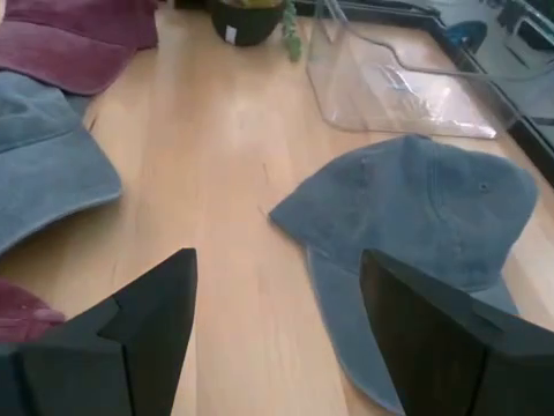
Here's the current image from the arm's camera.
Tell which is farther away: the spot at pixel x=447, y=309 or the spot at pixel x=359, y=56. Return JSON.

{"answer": "spot at pixel x=359, y=56"}

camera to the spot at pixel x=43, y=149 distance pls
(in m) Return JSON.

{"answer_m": 0.26}

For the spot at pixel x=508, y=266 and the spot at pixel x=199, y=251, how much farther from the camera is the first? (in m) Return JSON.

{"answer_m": 0.05}

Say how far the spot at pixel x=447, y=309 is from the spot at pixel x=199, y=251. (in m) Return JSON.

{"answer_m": 0.23}

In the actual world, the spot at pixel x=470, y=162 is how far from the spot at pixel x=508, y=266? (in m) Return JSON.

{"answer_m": 0.11}

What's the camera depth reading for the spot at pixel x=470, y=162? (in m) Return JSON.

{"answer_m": 0.29}

